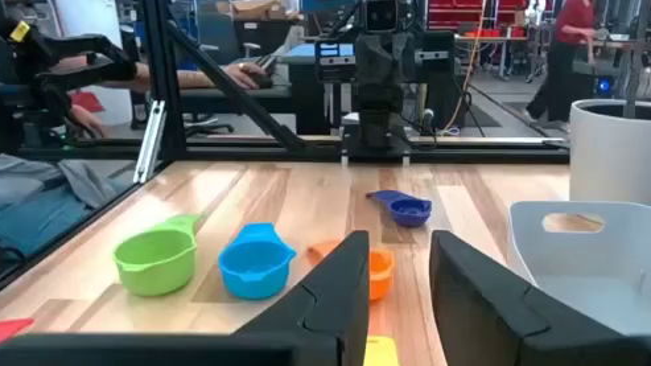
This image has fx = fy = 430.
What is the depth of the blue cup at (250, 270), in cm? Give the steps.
Actual size ≈ 7.0 cm
Endpoints: (229, 292), (281, 240)
Size in the image = √((281 − 229)² + (292 − 240)²) = 74 px
Distance = focal length × actual size ÷ size in the image = 430 × 7.0 ÷ 74 = 40.7 cm
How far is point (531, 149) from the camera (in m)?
0.80
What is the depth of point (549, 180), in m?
0.68
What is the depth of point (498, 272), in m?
0.08
